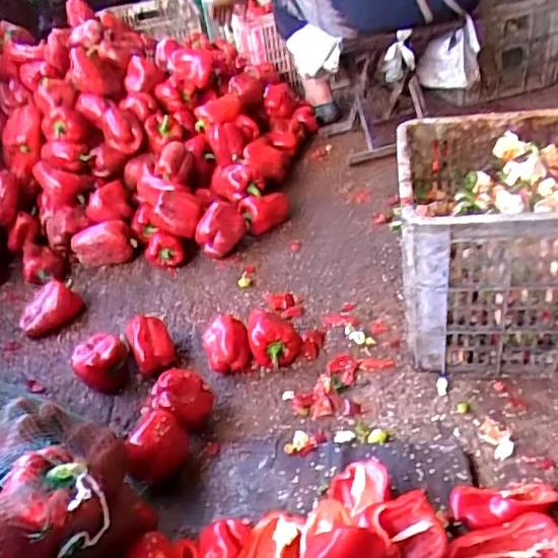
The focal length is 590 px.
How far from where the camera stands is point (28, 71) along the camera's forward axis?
5.366ft

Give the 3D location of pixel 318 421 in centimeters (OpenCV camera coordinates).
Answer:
(5.9, 21.6, 89.0)

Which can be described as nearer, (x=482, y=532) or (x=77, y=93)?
(x=482, y=532)

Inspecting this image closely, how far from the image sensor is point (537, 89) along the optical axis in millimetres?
1803

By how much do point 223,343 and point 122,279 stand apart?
1.430ft

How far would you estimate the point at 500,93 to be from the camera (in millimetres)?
1756

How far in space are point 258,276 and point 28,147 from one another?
0.735 metres

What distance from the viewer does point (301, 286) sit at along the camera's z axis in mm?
1190

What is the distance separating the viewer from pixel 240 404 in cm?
94.3

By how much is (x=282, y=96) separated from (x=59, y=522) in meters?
1.484

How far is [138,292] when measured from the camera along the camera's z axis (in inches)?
49.58

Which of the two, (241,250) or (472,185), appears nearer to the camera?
(472,185)

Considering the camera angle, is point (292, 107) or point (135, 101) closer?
point (135, 101)

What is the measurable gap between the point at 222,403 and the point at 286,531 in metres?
0.280

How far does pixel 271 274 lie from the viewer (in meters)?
1.244

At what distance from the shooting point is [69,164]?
59.35 inches

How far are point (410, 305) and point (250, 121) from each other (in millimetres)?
922

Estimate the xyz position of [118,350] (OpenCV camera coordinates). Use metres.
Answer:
(-0.271, 0.121, 0.993)

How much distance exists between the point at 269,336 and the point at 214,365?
11.3cm

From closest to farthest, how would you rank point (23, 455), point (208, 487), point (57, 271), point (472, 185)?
point (23, 455) < point (208, 487) < point (472, 185) < point (57, 271)

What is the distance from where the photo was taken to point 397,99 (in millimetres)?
1666

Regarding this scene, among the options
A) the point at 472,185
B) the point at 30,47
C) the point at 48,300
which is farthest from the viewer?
the point at 30,47

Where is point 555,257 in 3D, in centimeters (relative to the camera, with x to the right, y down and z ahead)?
(36.7, -2.9, 78.1)
